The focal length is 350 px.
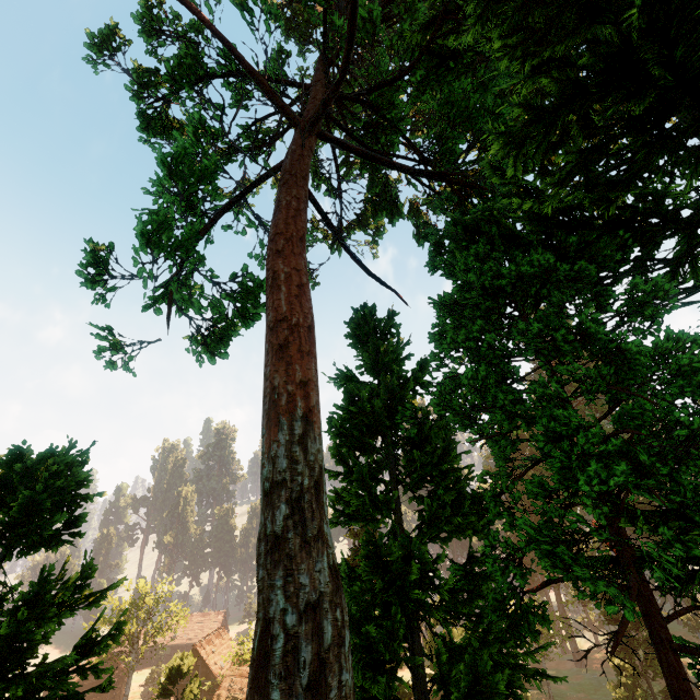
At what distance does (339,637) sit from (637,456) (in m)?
7.58

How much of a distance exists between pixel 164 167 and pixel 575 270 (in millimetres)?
13813

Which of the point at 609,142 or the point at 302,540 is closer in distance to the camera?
the point at 302,540

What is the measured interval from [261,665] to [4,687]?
8.94m

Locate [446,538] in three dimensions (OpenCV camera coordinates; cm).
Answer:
(313, 611, 1133)

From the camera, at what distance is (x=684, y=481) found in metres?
8.14

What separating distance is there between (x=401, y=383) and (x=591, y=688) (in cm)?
6047

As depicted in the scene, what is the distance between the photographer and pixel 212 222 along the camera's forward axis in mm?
15359

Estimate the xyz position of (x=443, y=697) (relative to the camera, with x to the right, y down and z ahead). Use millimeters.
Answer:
(2131, 7914, 7977)

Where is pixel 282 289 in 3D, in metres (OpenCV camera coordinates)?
(-1.63, -1.47, 8.46)

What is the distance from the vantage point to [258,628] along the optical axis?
4621mm

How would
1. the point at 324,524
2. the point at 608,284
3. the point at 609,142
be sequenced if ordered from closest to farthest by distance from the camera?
the point at 324,524 < the point at 609,142 < the point at 608,284

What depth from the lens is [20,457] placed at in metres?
10.7

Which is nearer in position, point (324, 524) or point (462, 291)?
point (324, 524)

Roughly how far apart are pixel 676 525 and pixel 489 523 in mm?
4638

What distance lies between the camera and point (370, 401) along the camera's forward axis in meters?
12.8

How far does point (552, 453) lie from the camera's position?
9188 millimetres

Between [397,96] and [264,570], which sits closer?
[264,570]

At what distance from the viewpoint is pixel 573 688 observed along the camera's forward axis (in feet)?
149

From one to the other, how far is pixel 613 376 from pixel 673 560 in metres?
5.44

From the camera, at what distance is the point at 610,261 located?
457 inches

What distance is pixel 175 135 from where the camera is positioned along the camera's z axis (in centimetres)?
1481

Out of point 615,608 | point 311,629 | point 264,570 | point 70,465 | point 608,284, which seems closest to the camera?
point 311,629
